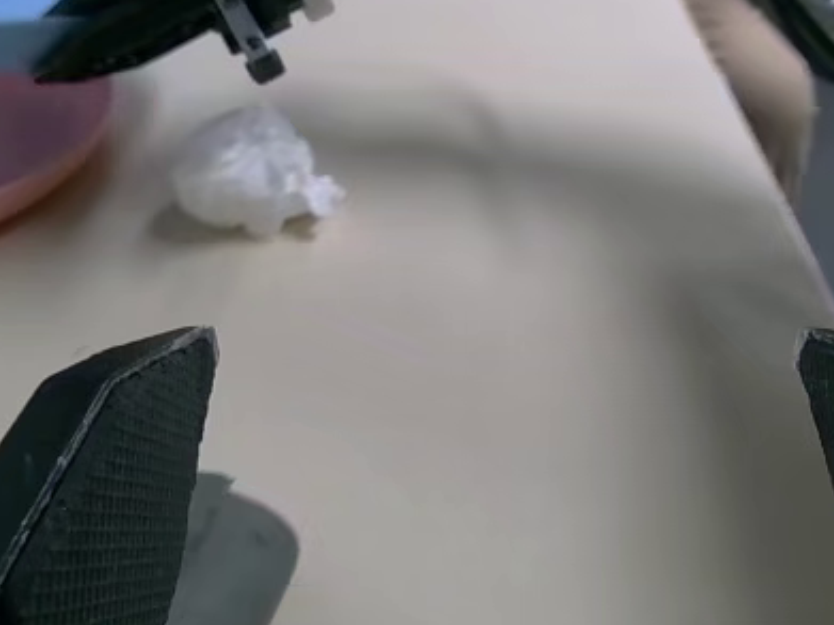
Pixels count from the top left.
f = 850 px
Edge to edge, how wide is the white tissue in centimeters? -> 5.4 cm.
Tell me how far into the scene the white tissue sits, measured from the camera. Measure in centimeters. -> 34.0 cm.
